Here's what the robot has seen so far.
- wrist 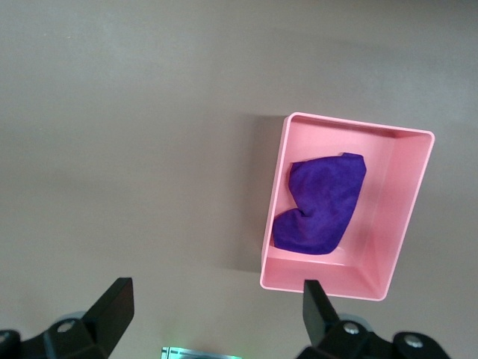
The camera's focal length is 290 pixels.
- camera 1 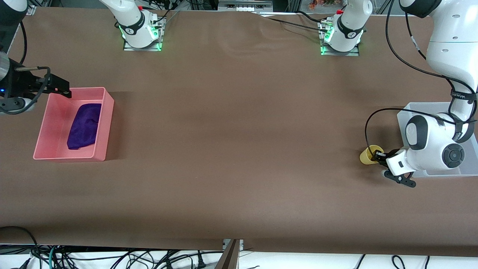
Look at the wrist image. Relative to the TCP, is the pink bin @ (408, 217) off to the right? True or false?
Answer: true
